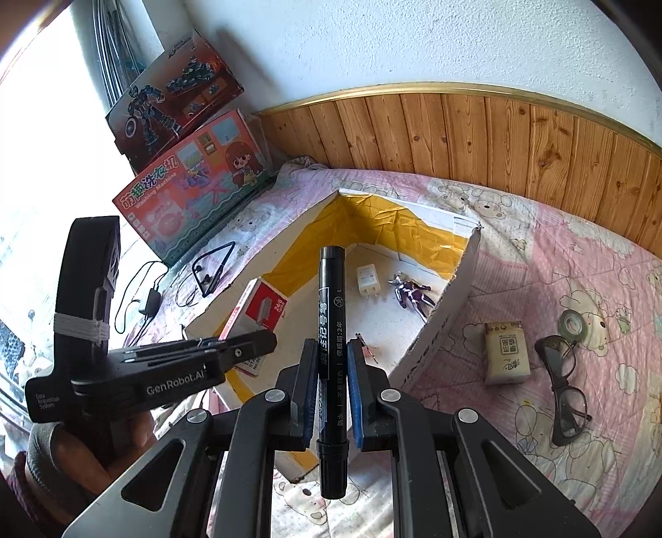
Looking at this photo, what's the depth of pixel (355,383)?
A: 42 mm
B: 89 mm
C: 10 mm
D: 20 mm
B
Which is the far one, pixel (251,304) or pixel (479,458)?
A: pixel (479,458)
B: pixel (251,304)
B
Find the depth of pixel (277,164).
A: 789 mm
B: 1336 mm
A
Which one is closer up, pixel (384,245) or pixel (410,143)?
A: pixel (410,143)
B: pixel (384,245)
B
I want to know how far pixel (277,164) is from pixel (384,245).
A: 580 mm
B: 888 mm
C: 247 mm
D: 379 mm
A
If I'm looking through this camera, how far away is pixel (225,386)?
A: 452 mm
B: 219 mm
B
